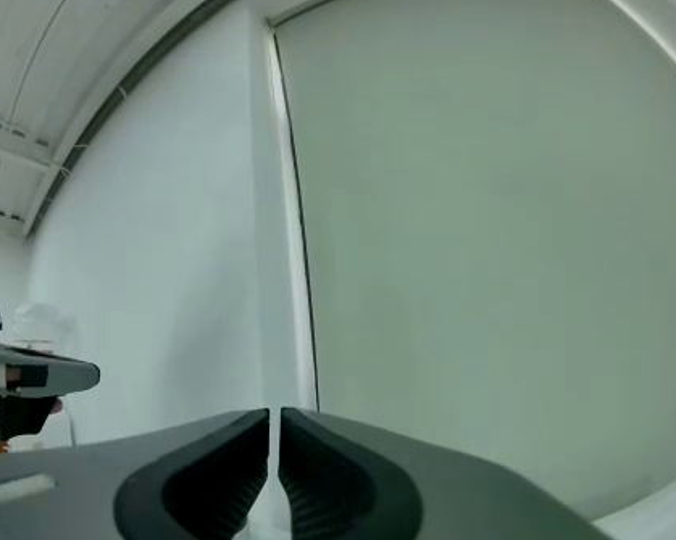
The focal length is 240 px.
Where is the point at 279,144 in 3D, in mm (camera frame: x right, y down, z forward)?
(-134, -319, 571)

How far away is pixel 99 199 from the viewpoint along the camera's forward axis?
30.91 inches

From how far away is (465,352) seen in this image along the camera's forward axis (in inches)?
15.92

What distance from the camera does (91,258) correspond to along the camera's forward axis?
2.279 ft

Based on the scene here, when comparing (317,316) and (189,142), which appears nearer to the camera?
(317,316)

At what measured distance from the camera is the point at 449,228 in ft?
1.530

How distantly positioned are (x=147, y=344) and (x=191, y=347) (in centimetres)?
18.0

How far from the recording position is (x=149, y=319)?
1.602 ft

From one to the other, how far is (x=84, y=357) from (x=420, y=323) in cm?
115.6

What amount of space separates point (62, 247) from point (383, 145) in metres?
1.813

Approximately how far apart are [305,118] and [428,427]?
780 mm

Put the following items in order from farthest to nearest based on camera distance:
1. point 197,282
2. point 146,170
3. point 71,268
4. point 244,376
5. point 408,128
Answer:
point 71,268
point 146,170
point 408,128
point 197,282
point 244,376

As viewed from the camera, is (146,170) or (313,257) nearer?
(313,257)

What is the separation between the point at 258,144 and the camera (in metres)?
0.509

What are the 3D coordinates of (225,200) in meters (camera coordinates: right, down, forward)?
(-0.237, -0.155, 0.482)

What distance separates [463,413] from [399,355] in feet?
0.507

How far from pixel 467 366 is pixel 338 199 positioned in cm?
41.8

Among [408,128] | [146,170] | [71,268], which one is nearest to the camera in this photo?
[408,128]

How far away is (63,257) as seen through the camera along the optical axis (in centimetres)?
86.5

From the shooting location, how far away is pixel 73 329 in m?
0.666

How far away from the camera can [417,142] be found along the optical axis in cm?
52.7

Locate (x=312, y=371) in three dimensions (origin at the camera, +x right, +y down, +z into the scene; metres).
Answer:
(-0.045, 0.197, 0.448)

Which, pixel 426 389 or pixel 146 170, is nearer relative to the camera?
pixel 426 389
